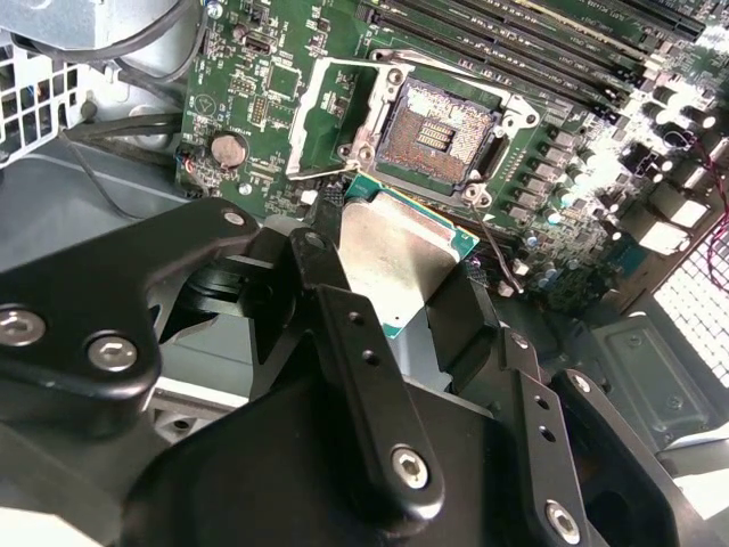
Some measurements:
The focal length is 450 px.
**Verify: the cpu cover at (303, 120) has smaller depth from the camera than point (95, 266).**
Nope

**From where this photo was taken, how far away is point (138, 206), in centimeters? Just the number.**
26.9

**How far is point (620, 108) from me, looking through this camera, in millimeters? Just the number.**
250

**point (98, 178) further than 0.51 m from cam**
Nope

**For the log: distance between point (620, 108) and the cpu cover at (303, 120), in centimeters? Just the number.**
17.9

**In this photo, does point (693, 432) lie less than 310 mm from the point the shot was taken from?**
Yep

